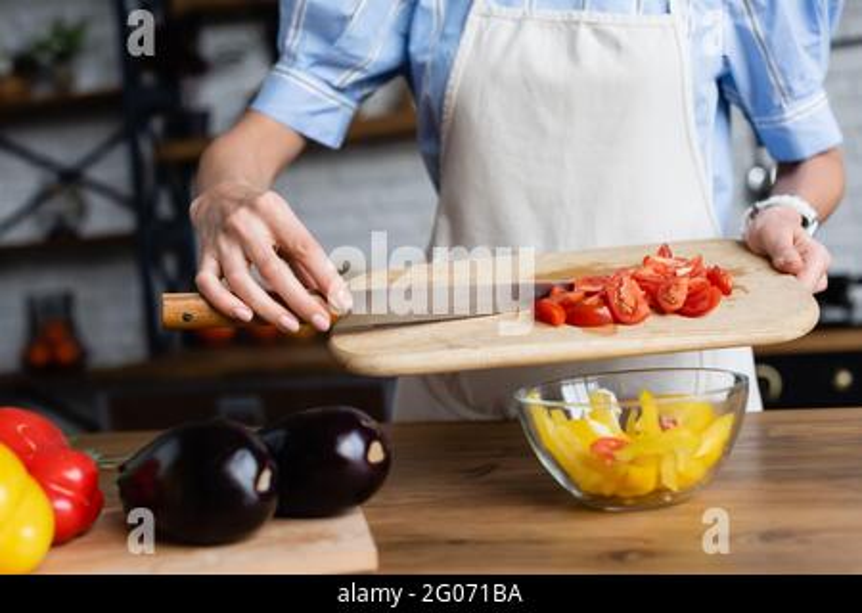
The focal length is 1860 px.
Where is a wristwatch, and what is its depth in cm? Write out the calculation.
Location: (790, 204)
Opposite edges: (751, 205), (818, 215)
Size in the image = sqrt((818 - 751)**2 + (215 - 205)**2) = 68 px
True size ~ 6.4 cm
Distance from the camera = focal length * true size / size in the image = 1860 * 6.4 / 68 = 175.1 cm
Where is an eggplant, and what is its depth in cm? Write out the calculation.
Location: (202, 483)
Opposite edges: (117, 481), (274, 483)
Size in the image = sqrt((274 - 117)**2 + (483 - 481)**2) = 157 px
True size ~ 10.9 cm
Distance from the camera = focal length * true size / size in the image = 1860 * 10.9 / 157 = 129.1 cm
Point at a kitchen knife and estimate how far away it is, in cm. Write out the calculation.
Location: (376, 307)
Opposite edges: (161, 318), (564, 284)
Size in the image = sqrt((564 - 161)**2 + (318 - 284)**2) = 404 px
True size ~ 33.4 cm
Distance from the camera = focal length * true size / size in the image = 1860 * 33.4 / 404 = 153.8 cm
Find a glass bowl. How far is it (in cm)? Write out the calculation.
Location: (635, 431)
Opposite edges: (531, 441), (742, 420)
Size in the image = sqrt((742 - 531)**2 + (441 - 420)**2) = 212 px
True size ~ 15.8 cm
Distance from the camera = focal length * true size / size in the image = 1860 * 15.8 / 212 = 138.6 cm
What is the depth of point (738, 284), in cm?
161.1
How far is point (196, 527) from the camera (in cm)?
129.5
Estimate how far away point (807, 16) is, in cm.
185.9
